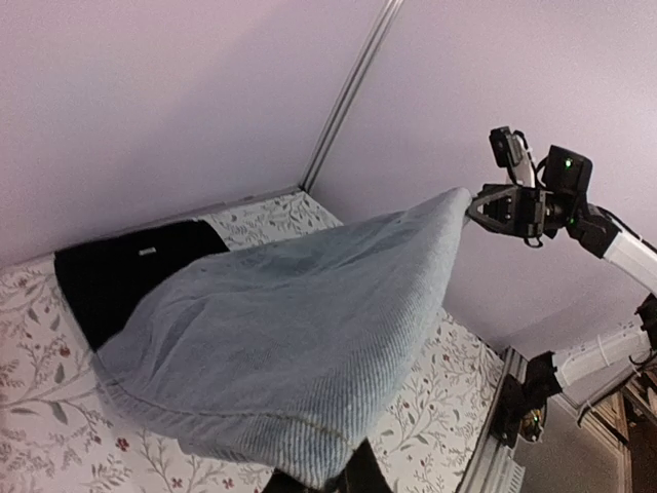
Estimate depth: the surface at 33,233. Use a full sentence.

Measured from the camera, the surface at 33,233 is 42.1 cm away.

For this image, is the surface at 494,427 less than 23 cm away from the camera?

No

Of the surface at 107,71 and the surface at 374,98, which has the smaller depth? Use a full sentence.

Looking at the surface at 107,71 and the surface at 374,98, the camera sits closer to the surface at 107,71.

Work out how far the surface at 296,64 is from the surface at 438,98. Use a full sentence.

Between the surface at 296,64 and the surface at 438,98, the distance is 34.1 cm.

